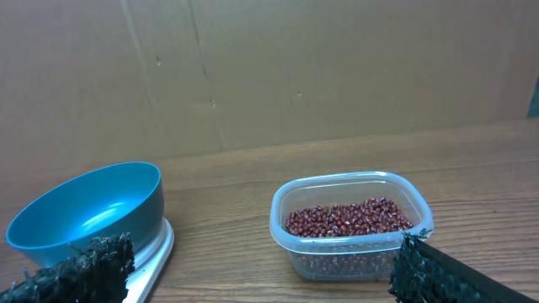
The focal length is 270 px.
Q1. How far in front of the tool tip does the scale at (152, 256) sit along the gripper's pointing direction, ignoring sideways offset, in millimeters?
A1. 175 mm

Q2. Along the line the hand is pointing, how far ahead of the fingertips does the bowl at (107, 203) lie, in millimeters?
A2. 259 mm

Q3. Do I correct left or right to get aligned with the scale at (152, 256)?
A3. left

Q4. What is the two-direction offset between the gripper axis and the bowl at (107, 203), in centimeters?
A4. left: 23.9 cm, down: 16.7 cm

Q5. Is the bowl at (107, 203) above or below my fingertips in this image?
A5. above

